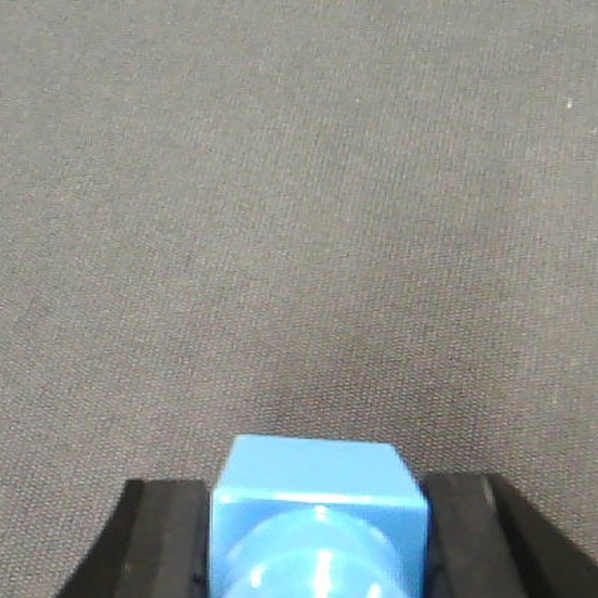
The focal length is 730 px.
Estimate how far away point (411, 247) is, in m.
0.303
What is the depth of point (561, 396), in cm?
28.1
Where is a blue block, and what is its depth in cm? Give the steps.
Pixel: (319, 521)
Edge pixels: (210, 564), (423, 572)
Apparent size = sqrt((423 - 210)**2 + (572 - 564)**2) = 213 px
Real size ~ 2.9 cm
Distance from the camera = focal length * real size / apparent size = 730 * 2.9 / 213 = 9.9 cm
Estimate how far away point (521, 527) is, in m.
0.096
